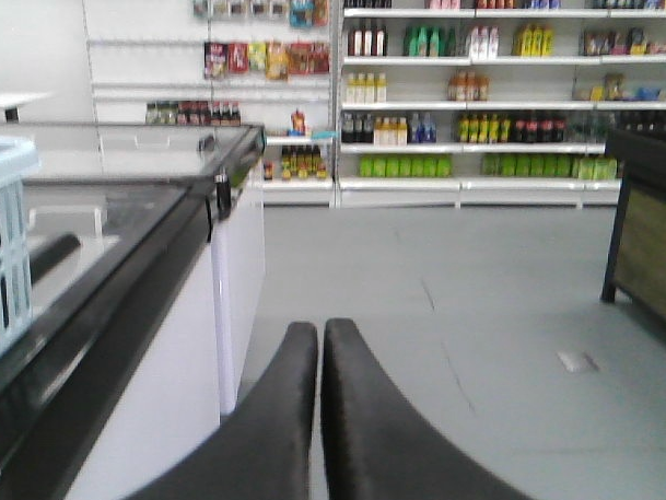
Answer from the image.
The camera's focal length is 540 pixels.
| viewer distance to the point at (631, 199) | 2.3 m |
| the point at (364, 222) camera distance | 3.6 m |
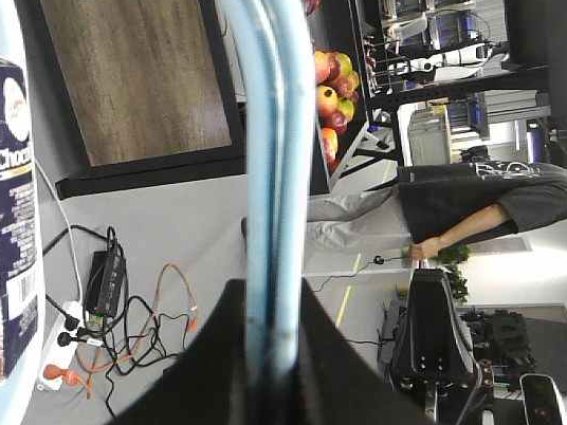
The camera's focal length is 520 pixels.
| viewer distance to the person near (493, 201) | 1.8 m |
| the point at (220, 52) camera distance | 1.1 m |
